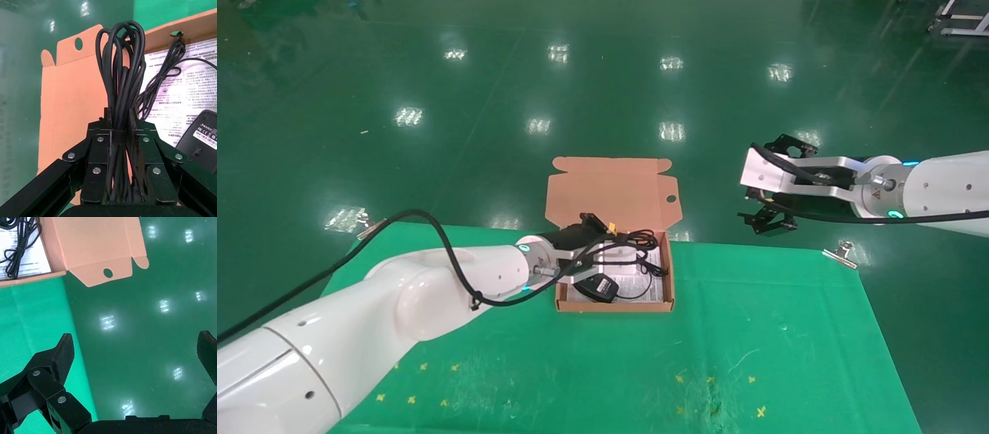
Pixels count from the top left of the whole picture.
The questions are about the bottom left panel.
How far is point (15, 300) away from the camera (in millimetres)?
386

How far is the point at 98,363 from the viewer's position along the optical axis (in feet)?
1.648

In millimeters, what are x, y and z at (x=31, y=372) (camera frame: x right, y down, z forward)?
(-40, 24, 105)

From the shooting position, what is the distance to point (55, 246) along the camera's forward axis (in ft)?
1.296

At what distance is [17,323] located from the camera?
0.387 metres

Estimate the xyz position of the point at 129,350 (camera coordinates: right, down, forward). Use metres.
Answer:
(0.062, 0.075, 0.572)

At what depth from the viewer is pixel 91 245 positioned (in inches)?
16.56

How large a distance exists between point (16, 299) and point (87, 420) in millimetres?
365

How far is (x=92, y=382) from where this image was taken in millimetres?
492

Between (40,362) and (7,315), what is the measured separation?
30.3 cm

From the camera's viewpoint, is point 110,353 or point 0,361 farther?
point 110,353

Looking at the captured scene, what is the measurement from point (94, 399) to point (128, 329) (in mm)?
212

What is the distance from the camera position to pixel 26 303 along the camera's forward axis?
39.8 cm

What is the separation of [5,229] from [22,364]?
0.252 m

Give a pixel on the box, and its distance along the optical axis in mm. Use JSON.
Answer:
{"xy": [6, 282], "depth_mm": 328}

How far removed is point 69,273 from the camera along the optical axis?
1.490 feet

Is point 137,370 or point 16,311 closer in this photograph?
point 16,311

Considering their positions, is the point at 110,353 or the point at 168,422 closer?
the point at 168,422
